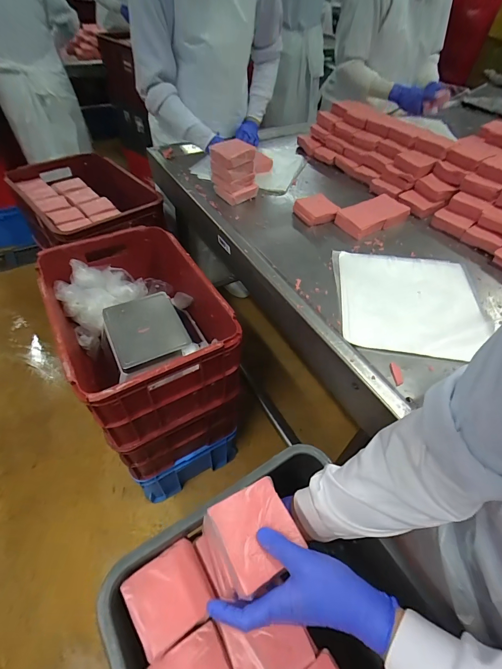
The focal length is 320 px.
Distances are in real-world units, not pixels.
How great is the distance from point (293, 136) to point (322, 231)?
54.7 centimetres

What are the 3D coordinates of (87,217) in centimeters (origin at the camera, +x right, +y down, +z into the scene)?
(-53.2, -37.9, 103.9)

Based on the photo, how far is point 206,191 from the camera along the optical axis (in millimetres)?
941

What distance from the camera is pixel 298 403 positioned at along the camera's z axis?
1.30 m

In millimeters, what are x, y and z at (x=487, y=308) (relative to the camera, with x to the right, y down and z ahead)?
(494, -54, 668)

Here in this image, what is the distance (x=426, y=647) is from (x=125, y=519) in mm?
1100

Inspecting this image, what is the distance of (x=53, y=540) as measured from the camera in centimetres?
107.6

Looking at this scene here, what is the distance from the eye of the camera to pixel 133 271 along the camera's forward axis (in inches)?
38.91

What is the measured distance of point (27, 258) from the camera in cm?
203.3

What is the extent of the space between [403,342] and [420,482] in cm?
31.4

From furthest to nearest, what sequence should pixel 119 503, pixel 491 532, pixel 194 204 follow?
1. pixel 119 503
2. pixel 194 204
3. pixel 491 532

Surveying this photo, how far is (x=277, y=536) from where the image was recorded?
13.98 inches

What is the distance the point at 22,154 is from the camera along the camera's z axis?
6.285 ft

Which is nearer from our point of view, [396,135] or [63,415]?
[396,135]

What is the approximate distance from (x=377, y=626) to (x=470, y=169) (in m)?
1.01

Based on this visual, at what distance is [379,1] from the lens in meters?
1.03

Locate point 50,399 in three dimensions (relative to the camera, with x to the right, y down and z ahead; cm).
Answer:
(-84.6, 27.2, 134.7)

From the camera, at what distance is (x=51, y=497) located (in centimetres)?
115.2

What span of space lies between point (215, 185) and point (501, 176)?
29.35 inches

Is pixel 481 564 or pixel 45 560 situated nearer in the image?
pixel 481 564

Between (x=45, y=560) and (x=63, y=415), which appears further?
(x=63, y=415)

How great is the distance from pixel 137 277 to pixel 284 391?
2.332ft

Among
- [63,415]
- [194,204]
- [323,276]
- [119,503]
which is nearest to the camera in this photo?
[323,276]
